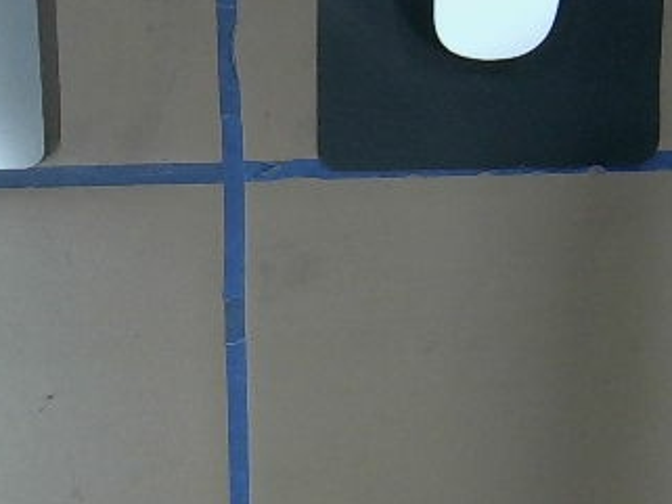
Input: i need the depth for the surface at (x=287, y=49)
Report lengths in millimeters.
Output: About 461 mm from the camera.
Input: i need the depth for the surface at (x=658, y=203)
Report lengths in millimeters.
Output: About 492 mm from the camera.
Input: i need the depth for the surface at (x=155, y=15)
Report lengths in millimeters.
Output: About 451 mm from the camera.
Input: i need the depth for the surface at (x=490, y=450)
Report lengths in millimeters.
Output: About 502 mm from the camera.
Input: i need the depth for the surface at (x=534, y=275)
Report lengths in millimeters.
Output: About 491 mm from the camera.
